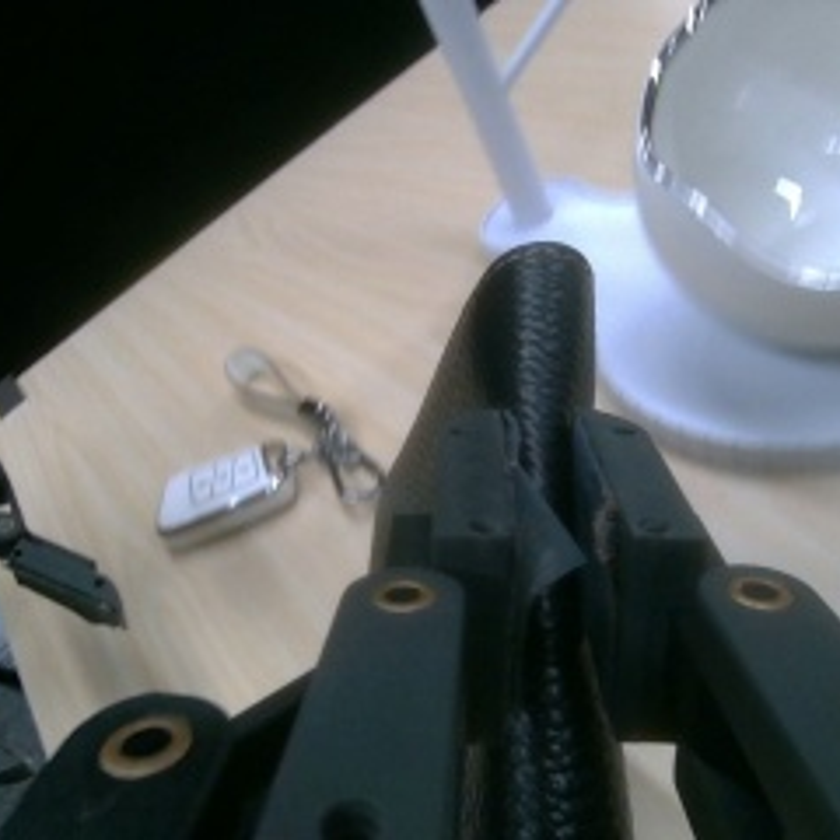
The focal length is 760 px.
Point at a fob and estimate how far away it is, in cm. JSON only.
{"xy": [236, 488], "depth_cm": 33.3}
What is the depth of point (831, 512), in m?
0.24
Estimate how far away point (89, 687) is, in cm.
30.9
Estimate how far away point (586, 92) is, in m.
0.48
